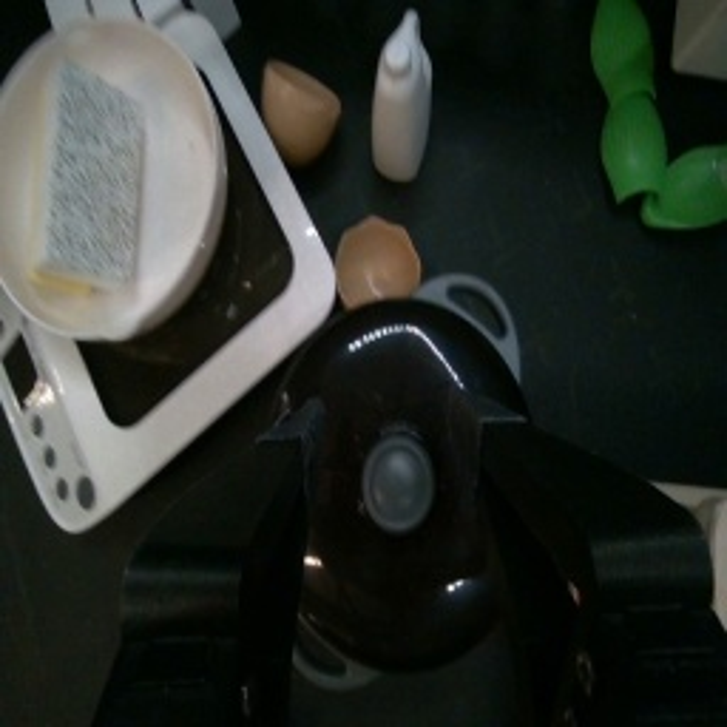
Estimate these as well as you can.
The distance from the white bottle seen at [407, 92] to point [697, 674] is 0.201 m.
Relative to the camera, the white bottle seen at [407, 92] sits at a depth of 0.214 m.
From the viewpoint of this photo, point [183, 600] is 0.070 m away.
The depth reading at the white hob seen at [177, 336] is 0.238 m.
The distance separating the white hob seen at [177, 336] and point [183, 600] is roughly 0.186 m.
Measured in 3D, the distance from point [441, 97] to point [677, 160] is 0.140 m.
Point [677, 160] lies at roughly 0.255 m from the camera.
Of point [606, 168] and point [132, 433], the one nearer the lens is point [132, 433].
